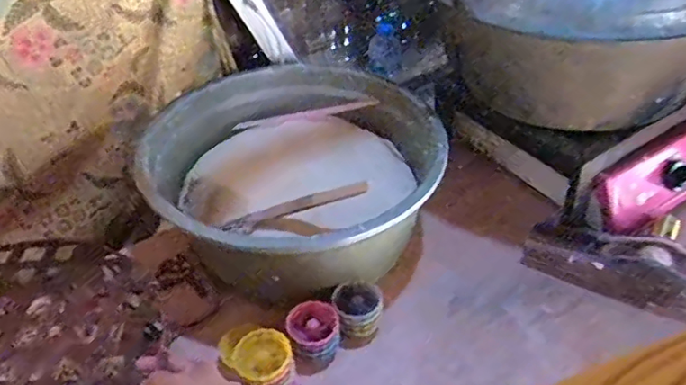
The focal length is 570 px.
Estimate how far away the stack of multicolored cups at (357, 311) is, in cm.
72.1
